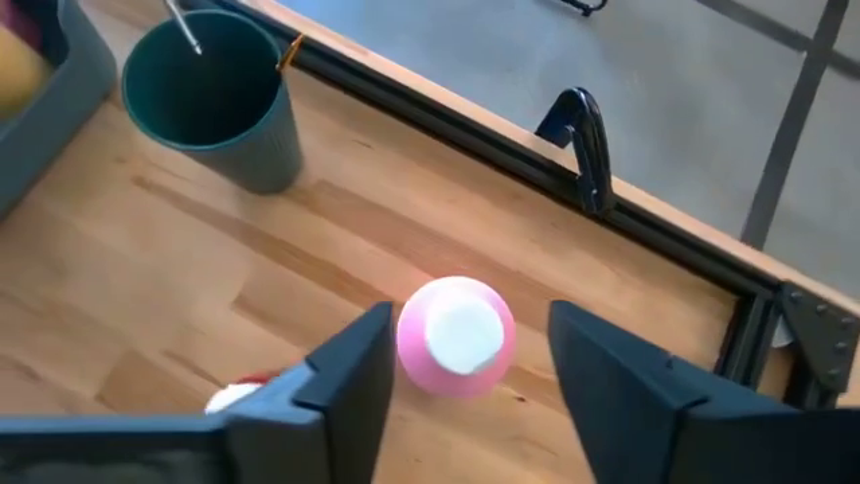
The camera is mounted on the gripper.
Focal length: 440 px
Suppose a robot must pull the grey bin seen at x=36, y=132, not push it, so it ends up further off-centre in the image. Which side of the grey bin seen at x=36, y=132 should the gripper hold, left or right?
A: right
B: left
-> B
What sign is the grey bin seen at x=36, y=132's horizontal offset from centre if rightward counts as positive, negative or positive?
A: negative
B: positive
-> A
